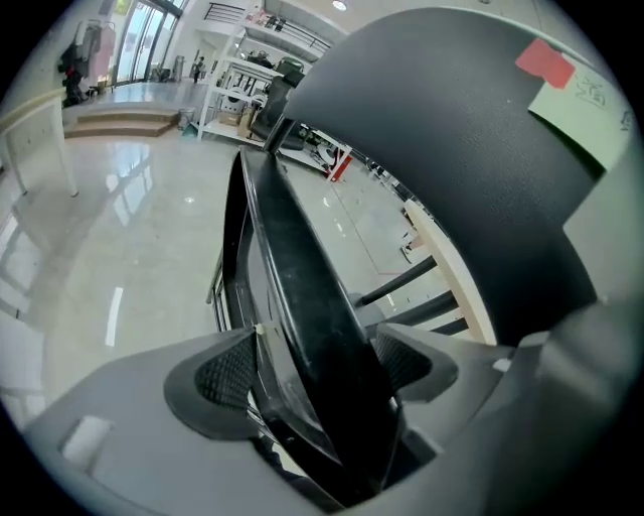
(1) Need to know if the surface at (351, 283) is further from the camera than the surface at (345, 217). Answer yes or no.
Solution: no
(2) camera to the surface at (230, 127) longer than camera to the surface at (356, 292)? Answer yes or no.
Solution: yes
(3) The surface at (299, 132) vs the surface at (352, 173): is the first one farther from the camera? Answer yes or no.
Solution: no
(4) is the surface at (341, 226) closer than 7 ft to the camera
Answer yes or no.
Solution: yes
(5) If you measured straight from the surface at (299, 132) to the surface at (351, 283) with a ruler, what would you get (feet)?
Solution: 5.5 ft
